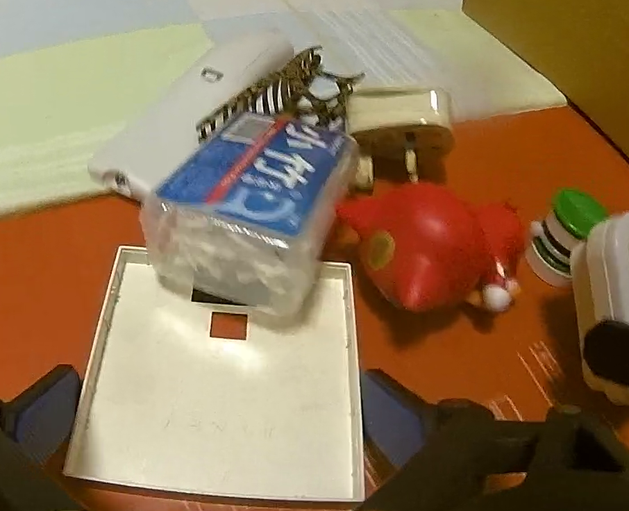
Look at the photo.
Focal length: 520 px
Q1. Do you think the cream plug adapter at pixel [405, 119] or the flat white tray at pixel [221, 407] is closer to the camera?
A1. the flat white tray

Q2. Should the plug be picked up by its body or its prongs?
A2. Body

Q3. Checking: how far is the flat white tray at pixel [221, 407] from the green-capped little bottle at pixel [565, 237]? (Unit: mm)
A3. approx. 153 mm

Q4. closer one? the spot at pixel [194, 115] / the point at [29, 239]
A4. the point at [29, 239]

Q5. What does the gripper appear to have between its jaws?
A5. A shallow white square tray

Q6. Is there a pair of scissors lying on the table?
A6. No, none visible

